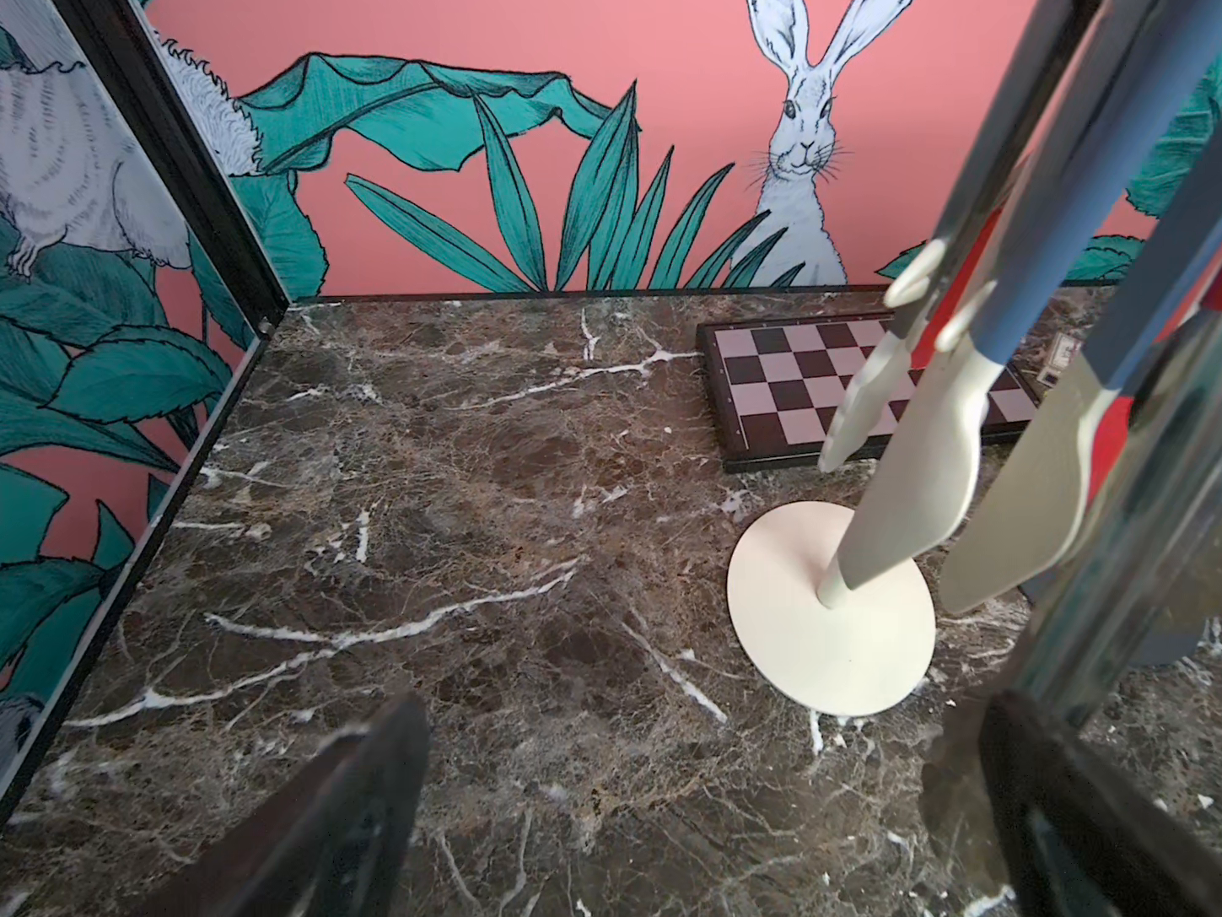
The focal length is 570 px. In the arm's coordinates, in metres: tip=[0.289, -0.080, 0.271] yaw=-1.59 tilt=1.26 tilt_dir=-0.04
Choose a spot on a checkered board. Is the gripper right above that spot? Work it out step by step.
Checkered board: pixel (777, 383)
Going straight down, the gripper lands at: (663, 910)
Error right in the image ≈ 0.083 m
Error up in the image ≈ 0.317 m
Image right, in the arm's axes = (cos(yaw), sin(yaw)) = (cos(-1.59), sin(-1.59)) = (-0.019, -1.000)
Image up, in the arm's axes = (-sin(yaw), cos(yaw)) = (1.000, -0.019)
Move = error right × image right + error up × image up = 0.083 × (-0.019, -1.000) + 0.317 × (1.000, -0.019) = (0.315, -0.089) m
Goal = tip + move = (0.289, -0.080) + (0.315, -0.089) = (0.604, -0.169) m
Length of the move = √(0.315² + (-0.089)²) = 0.327 m
Lined up (within 0.02 m)? 0.327 ≥ 0.02, so no
